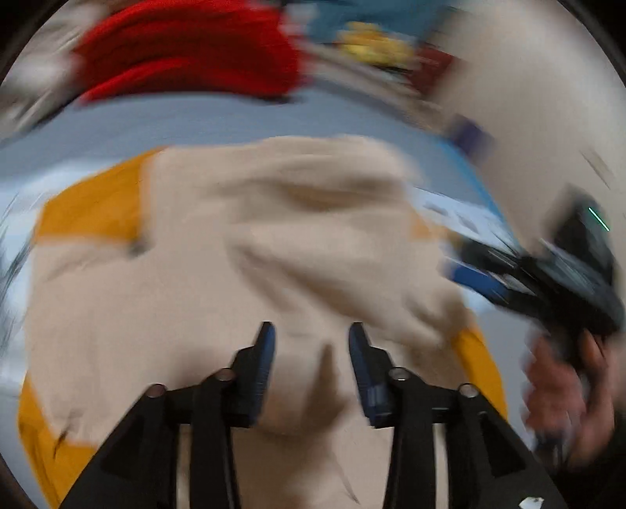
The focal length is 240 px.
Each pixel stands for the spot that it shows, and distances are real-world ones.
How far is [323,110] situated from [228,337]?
648 millimetres

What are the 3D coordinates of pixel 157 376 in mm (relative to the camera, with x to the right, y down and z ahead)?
(-119, 86, 143)

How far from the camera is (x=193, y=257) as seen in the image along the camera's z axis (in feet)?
0.62

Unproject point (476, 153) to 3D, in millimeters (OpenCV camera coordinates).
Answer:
(958, -655, 1030)

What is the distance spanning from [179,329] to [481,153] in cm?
152.2

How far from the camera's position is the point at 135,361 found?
0.462 ft

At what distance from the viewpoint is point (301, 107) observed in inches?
21.09

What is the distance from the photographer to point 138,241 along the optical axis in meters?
0.18

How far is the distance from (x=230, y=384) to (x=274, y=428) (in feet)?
0.41

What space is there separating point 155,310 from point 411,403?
19.2 cm

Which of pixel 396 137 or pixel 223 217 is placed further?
pixel 396 137

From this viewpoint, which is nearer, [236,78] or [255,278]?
[255,278]

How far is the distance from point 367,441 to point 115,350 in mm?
239

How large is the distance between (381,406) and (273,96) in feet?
2.13

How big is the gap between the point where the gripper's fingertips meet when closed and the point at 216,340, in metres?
0.09

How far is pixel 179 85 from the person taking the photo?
1.192 feet

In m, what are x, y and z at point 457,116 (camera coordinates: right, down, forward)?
(0.794, -0.814, 0.933)

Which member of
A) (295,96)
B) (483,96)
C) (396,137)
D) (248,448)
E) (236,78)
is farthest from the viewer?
(483,96)

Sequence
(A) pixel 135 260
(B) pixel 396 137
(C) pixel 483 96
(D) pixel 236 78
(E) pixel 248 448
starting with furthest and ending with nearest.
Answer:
(C) pixel 483 96 → (B) pixel 396 137 → (D) pixel 236 78 → (A) pixel 135 260 → (E) pixel 248 448

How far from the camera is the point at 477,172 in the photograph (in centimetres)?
104.9

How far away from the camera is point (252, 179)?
20.1cm

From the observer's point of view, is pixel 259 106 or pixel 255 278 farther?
pixel 259 106

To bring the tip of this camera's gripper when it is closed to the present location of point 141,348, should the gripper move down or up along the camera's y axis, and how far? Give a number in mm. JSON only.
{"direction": "down", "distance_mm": 31}

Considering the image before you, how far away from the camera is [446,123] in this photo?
39.83 inches

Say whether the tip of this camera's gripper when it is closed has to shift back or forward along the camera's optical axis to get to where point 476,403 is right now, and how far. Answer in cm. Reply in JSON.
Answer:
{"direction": "back", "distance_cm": 7.4}

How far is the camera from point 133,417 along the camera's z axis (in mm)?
49

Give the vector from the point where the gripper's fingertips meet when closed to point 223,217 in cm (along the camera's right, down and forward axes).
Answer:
(-7.9, -7.9, 7.3)
